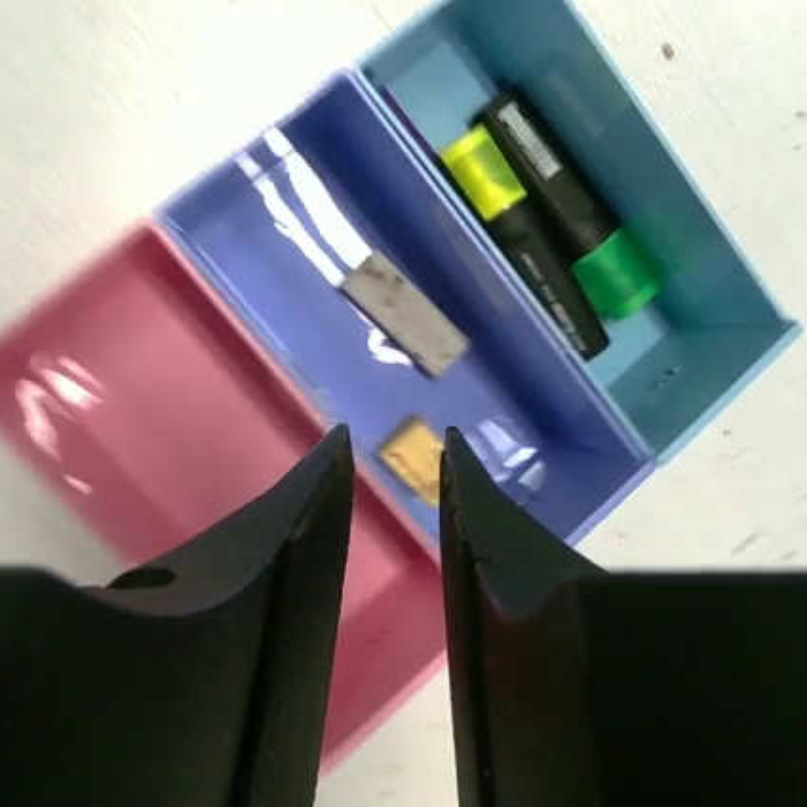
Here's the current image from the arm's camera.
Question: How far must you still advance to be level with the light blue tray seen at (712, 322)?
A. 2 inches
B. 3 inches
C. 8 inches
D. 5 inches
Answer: D. 5 inches

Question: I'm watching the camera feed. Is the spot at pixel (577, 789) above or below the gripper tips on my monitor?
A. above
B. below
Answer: B. below

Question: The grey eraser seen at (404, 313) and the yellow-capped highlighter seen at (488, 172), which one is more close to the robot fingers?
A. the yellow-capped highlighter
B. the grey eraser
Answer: B. the grey eraser

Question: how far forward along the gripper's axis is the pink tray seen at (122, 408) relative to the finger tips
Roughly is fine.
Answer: 3 inches

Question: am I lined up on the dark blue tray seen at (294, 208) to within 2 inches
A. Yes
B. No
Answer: B. No

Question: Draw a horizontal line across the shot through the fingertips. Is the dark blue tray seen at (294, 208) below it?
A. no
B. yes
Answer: A. no

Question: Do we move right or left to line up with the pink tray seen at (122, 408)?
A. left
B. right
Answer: A. left

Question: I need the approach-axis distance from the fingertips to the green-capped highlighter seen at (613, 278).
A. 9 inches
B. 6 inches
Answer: B. 6 inches

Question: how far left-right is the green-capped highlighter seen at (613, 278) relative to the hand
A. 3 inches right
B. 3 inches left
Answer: A. 3 inches right

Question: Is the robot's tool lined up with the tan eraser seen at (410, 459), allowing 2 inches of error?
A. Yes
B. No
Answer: B. No

